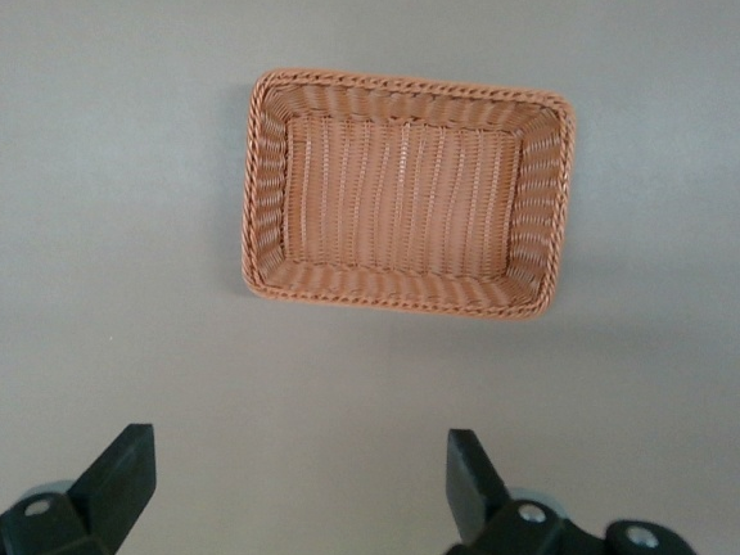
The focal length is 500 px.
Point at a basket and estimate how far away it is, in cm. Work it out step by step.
Position in the image: (410, 194)
Edges: (246, 179), (566, 208)
Apparent size = sqrt((566 - 246)**2 + (208 - 179)**2) = 321 px
True size ~ 34.3 cm
Distance = focal length * true size / apparent size = 500 * 34.3 / 321 = 53.4 cm
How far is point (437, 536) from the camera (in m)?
0.65
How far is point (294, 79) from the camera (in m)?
0.52
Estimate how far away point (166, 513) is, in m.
0.65
